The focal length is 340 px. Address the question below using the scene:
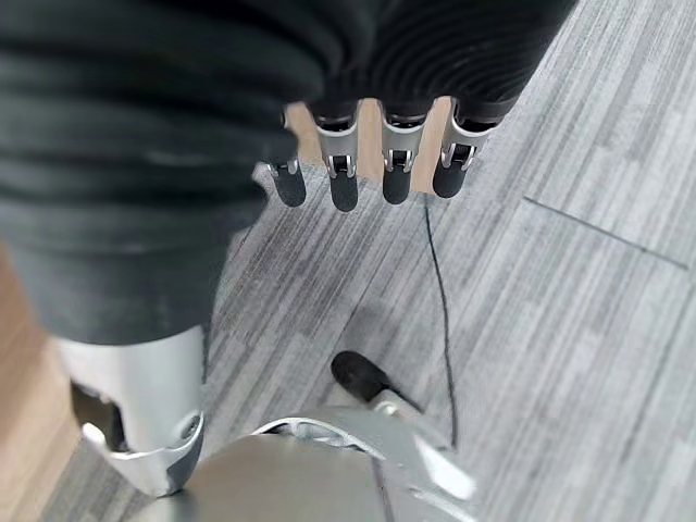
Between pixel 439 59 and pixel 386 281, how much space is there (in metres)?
0.579

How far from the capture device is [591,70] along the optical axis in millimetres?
668

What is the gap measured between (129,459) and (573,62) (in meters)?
0.921

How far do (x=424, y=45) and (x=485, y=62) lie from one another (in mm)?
16

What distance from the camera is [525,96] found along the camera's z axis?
2.210 ft

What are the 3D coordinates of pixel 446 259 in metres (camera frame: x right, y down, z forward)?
(0.214, -0.034, 0.636)

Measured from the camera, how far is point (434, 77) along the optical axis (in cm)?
7.8

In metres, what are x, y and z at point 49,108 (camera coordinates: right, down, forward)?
(-0.033, -0.020, 0.040)

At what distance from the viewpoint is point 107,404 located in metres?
0.063

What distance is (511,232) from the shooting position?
630mm

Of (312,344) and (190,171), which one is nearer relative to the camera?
(190,171)

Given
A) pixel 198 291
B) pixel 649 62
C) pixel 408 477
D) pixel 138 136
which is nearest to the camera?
pixel 138 136

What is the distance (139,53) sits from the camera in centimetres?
4.1

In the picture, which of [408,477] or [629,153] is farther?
[629,153]

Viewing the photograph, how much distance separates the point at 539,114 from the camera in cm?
66.4

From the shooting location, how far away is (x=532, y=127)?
66.1 centimetres

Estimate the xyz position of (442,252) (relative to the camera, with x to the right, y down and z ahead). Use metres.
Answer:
(0.207, -0.046, 0.639)

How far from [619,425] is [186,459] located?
71.5cm

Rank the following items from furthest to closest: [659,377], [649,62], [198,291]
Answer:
1. [649,62]
2. [659,377]
3. [198,291]

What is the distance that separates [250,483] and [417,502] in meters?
0.084

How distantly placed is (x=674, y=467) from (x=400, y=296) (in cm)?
50.7

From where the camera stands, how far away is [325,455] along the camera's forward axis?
0.483ft

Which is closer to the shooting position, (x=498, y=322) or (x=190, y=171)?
(x=190, y=171)
